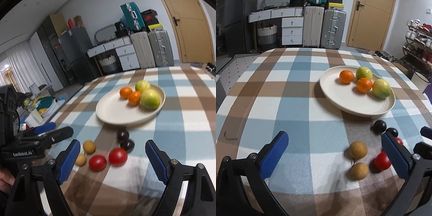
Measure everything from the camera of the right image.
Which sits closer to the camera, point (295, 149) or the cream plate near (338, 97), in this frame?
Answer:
Going with point (295, 149).
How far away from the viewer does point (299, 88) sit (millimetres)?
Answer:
Around 313 millimetres.
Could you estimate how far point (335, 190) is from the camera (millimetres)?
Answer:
I'd say 144 millimetres.
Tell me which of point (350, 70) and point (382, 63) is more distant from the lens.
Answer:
Point (382, 63) is deeper.
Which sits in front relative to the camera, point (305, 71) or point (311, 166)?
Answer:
Point (311, 166), it seems.
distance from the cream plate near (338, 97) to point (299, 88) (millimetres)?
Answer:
approx 113 millimetres
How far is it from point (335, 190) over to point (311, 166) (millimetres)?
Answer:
Roughly 58 millimetres in a straight line.
